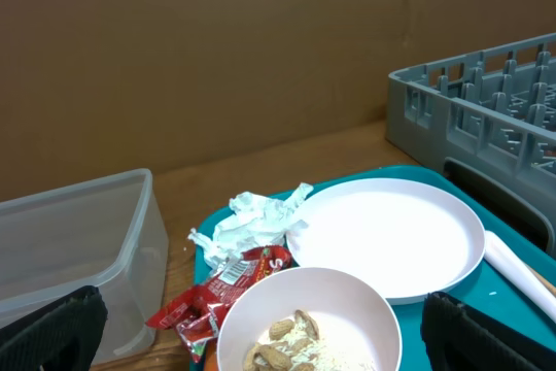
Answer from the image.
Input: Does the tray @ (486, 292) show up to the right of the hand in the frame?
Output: yes
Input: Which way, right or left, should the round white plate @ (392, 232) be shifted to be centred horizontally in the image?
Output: left
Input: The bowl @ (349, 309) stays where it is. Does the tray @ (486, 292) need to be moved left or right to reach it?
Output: left
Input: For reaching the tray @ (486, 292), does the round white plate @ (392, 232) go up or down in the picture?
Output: down
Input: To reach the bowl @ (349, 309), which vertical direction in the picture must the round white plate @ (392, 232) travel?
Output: down
